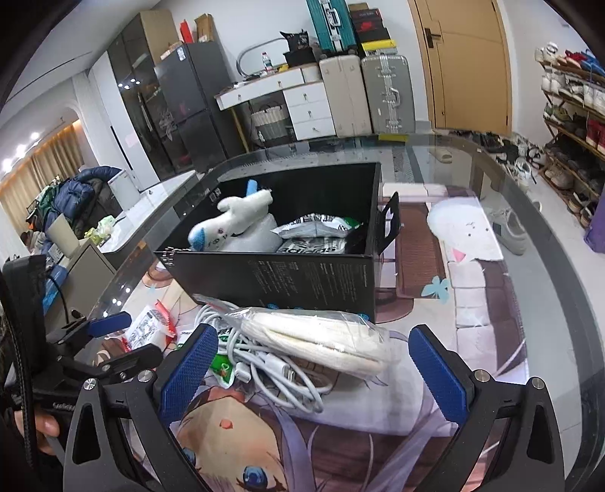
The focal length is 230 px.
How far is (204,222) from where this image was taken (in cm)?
17.9

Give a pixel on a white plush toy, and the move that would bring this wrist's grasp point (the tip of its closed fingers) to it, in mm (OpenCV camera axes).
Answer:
[235,223], offset (-70, -70, 66)

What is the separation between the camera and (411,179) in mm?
315

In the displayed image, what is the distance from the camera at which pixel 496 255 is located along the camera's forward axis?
173mm

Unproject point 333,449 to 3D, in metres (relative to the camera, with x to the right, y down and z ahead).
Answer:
(0.012, 0.113, 0.106)

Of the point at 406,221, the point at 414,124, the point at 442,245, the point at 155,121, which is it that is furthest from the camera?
the point at 155,121

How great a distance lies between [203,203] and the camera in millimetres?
220

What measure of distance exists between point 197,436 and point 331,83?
6.429ft

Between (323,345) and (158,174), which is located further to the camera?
(158,174)

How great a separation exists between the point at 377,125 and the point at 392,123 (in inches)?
5.14

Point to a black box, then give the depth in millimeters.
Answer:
(303, 273), 133 millimeters

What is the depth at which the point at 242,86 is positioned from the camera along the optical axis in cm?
150.3

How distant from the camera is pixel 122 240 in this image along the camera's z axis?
0.69m

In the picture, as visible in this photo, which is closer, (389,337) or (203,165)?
(389,337)

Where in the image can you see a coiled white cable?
(280,367)

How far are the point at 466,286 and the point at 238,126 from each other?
95.60 inches

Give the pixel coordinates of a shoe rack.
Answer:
[575,98]

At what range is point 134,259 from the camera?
337mm

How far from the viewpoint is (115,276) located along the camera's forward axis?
318 millimetres

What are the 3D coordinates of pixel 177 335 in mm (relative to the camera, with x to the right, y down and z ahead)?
(-132, 71, 190)

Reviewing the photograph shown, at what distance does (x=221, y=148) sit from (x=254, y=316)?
7.709 feet
